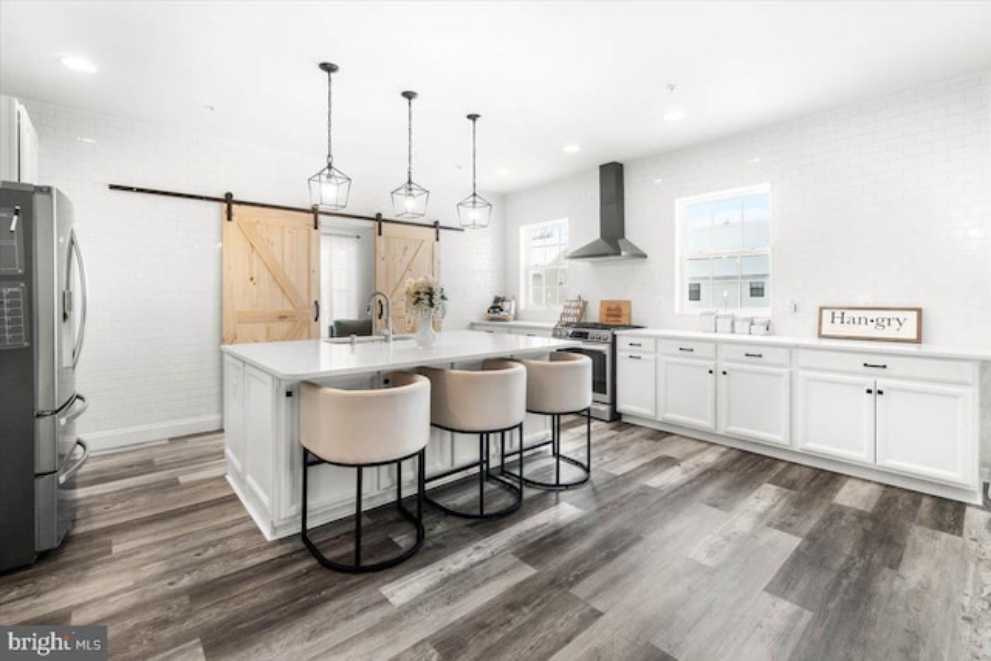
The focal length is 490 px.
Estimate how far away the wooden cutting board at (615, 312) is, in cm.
561.3
